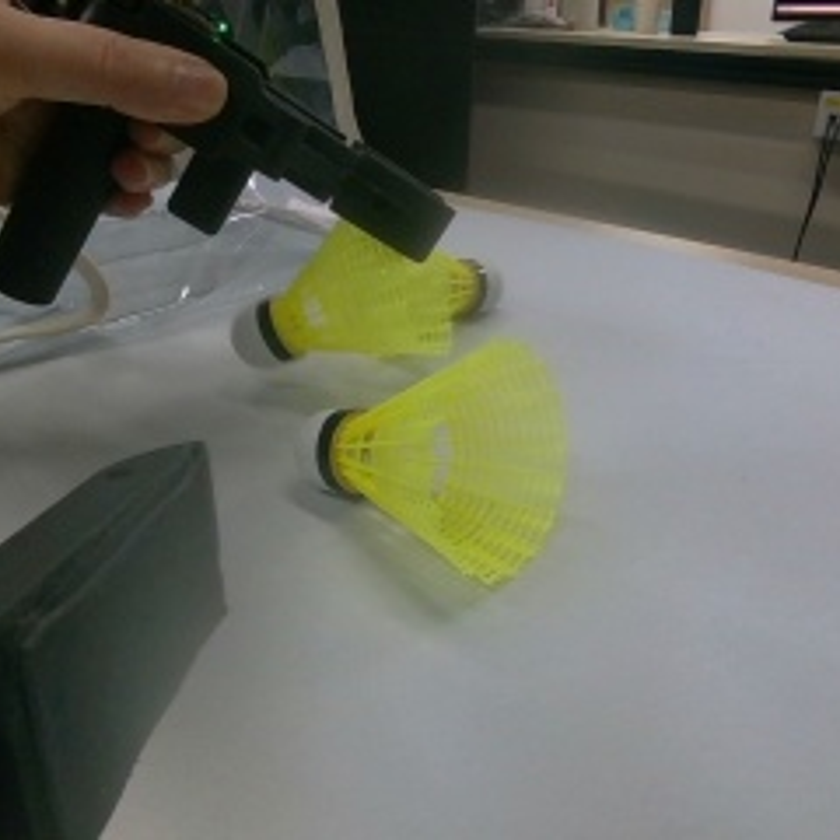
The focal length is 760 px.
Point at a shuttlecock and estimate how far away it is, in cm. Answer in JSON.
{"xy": [449, 453], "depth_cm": 22.8}
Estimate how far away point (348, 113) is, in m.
0.401
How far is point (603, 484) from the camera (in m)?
0.251
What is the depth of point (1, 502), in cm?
23.6
